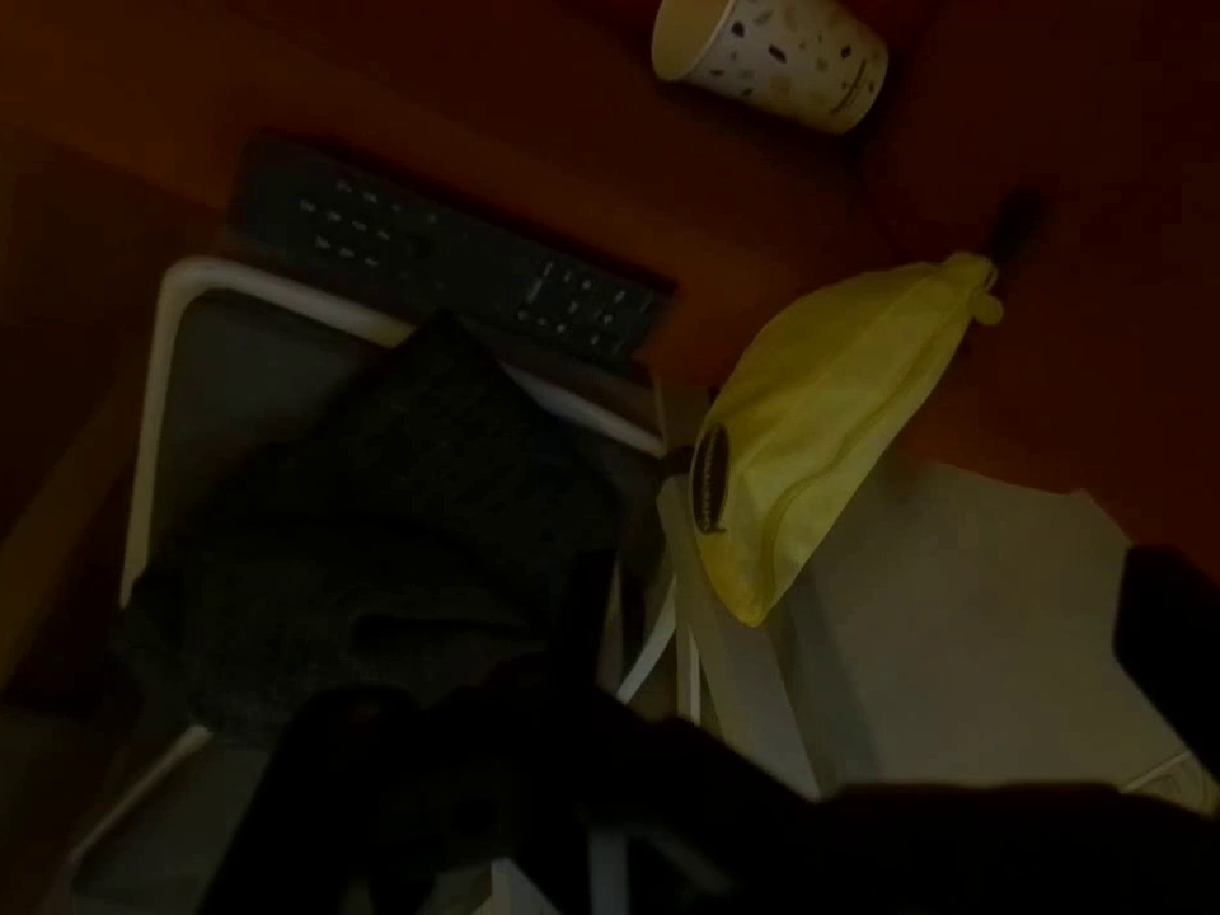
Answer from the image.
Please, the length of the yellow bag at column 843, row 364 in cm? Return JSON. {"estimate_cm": 16.5}
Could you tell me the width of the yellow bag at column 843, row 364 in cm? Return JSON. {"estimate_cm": 7.7}
